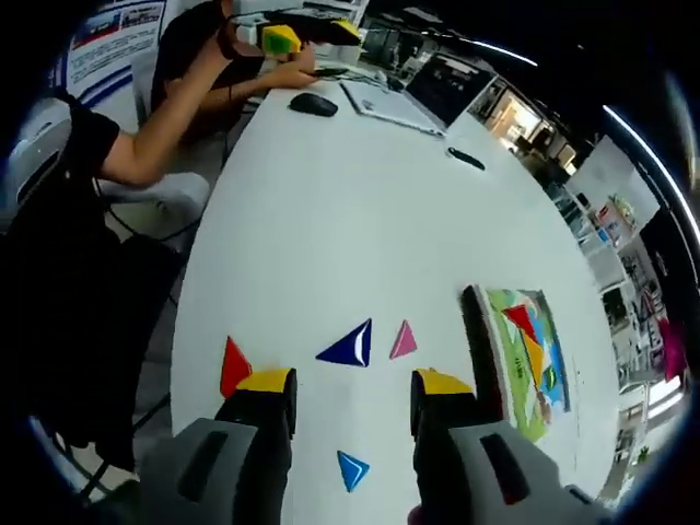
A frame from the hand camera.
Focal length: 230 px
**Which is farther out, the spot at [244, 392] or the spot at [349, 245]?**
the spot at [349, 245]

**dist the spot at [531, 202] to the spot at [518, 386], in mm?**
636 mm

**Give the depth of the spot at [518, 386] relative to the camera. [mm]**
171 mm

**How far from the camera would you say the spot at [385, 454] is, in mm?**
134 mm

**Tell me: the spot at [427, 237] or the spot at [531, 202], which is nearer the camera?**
the spot at [427, 237]

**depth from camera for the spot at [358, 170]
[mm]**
311 mm

